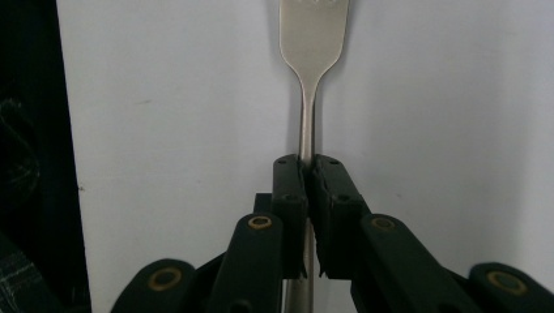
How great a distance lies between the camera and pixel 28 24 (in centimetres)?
15.4

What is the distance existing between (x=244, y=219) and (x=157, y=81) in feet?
0.23

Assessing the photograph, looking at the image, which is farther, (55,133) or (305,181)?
(55,133)

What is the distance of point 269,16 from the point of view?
0.350 feet

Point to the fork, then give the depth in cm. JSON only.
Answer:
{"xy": [312, 39], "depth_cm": 8.6}

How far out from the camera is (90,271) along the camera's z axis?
0.389 ft

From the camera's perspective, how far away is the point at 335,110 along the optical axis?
0.362 feet

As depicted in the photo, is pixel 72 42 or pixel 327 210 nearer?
pixel 327 210

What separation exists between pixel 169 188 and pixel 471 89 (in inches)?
4.93

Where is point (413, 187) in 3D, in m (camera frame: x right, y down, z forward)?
(0.055, 0.012, 0.114)

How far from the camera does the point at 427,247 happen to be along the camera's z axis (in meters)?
0.12

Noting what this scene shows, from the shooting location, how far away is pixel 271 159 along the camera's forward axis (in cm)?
11.2

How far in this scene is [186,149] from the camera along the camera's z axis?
113 millimetres

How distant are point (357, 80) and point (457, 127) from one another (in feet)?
0.14

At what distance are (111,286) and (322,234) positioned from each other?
0.10 m

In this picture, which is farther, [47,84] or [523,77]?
[47,84]

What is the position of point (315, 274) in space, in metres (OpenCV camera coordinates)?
(0.013, 0.041, 0.099)

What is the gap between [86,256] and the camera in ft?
0.39
